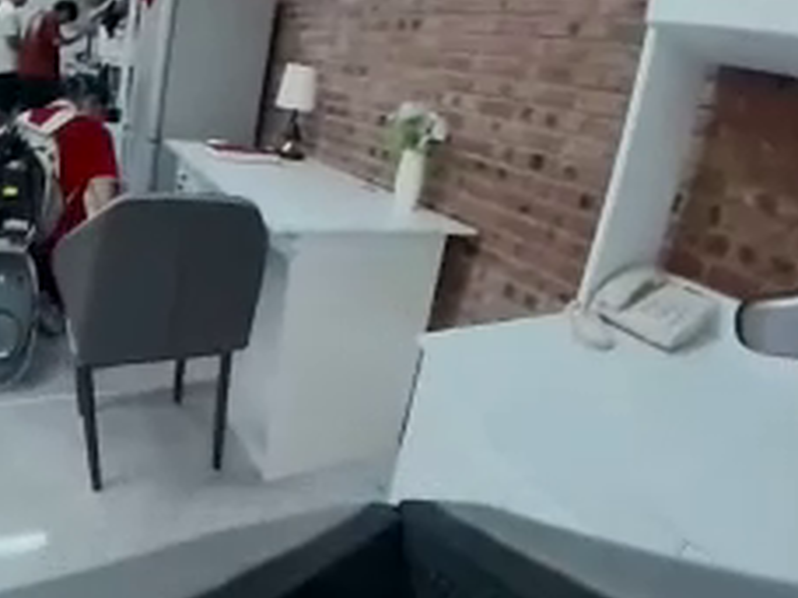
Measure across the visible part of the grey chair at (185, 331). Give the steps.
Actual size ≈ 37.7 cm
Edges: (72, 348), (252, 321)
Size in pixels = √((252 - 72)² + (348 - 321)²) = 182 px
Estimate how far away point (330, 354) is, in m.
1.327
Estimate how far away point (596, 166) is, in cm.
119.1
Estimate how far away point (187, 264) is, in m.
0.976
